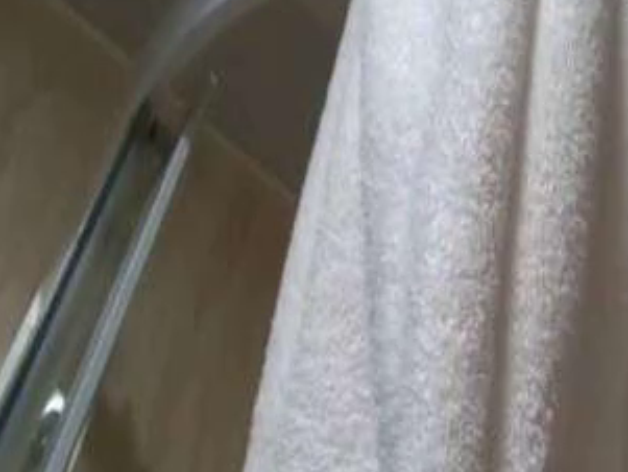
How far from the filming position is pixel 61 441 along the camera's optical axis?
46.6cm

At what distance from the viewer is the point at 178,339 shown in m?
1.008

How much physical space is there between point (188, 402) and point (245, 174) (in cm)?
31.3

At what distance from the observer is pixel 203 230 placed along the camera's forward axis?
109.4cm

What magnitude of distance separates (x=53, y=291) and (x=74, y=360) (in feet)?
0.168

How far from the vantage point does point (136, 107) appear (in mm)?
637

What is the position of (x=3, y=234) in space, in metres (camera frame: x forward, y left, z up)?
(0.952, 0.383, -0.003)

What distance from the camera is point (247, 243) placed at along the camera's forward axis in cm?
111.9

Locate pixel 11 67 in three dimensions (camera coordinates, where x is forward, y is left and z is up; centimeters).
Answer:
(103.9, 39.9, 16.6)

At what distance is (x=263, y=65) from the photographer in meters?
1.046

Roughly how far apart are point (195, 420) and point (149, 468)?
0.080 m

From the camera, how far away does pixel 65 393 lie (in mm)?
492

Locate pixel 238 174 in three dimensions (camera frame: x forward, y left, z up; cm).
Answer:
(115.9, 11.2, 7.2)

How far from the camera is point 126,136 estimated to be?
637mm

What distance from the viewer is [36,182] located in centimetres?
99.8
